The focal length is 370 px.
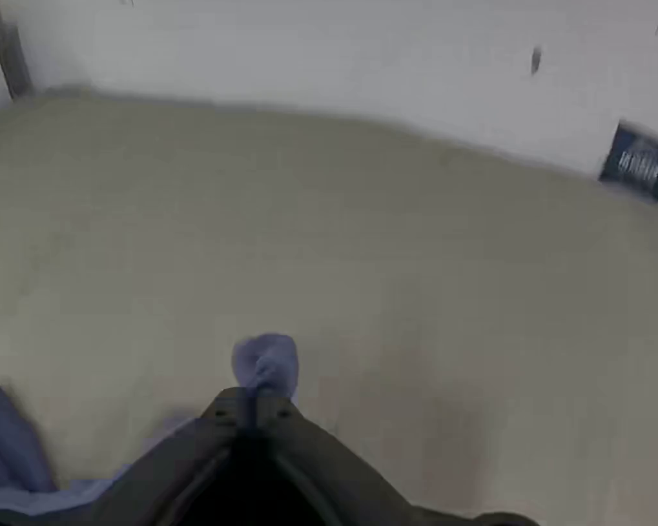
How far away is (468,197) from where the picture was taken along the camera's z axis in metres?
0.55

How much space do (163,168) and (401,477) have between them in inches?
21.47

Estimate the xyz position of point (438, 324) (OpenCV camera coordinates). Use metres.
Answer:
(0.114, 0.064, 0.373)

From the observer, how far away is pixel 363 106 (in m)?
0.76

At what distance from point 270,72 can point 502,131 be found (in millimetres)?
535

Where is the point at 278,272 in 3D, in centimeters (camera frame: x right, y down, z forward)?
(-5.5, 1.0, 40.5)

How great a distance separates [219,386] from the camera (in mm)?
302

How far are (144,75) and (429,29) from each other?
755mm

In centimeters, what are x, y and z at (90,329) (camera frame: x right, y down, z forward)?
(-24.1, 7.4, 31.8)

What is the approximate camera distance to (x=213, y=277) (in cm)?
39.0

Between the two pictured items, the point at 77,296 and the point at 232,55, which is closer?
the point at 77,296

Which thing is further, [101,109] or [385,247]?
[101,109]

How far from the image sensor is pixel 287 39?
0.70 metres

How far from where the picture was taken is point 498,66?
62.3 centimetres

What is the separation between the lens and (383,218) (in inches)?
19.37

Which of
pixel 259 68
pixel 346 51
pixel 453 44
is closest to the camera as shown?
pixel 453 44

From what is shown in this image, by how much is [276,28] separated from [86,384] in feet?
2.50

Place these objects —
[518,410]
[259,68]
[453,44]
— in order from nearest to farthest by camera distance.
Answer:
[518,410] < [453,44] < [259,68]

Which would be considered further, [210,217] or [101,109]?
[101,109]

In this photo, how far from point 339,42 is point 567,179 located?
0.55 meters

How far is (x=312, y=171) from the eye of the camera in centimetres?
56.5

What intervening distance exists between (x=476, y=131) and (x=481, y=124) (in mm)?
19

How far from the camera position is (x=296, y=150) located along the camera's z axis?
615 mm
